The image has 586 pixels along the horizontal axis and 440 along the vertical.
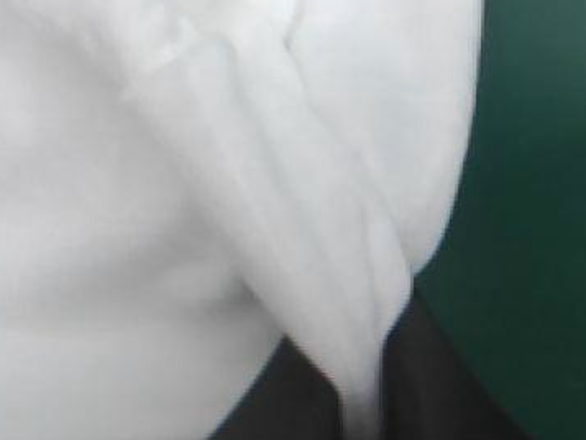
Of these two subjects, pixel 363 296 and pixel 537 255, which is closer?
pixel 363 296

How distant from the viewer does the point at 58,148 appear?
164 millimetres

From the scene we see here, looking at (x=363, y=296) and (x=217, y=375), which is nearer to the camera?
(x=363, y=296)

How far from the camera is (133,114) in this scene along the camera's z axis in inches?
6.12

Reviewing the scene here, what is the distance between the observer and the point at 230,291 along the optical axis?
167mm

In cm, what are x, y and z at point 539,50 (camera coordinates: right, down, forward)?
(4.7, -3.2, 15.0)

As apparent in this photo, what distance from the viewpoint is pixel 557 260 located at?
0.543ft

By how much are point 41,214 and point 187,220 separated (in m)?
0.03

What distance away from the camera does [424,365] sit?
9.5 cm

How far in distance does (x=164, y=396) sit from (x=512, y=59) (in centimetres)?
9.9

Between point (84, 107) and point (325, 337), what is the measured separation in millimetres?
81

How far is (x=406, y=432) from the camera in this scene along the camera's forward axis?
83 mm

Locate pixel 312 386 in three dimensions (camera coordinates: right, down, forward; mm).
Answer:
(2, 18, 92)

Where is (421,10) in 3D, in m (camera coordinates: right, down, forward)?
(0.023, -0.038, 0.144)

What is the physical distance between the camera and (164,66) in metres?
0.15

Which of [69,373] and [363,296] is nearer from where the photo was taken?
[363,296]

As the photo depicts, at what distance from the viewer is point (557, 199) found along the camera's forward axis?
0.527 ft

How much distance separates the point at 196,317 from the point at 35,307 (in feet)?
0.11

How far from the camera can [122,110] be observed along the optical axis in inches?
6.21

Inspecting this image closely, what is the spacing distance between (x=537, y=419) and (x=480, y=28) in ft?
0.29

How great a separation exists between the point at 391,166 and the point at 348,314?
44 millimetres
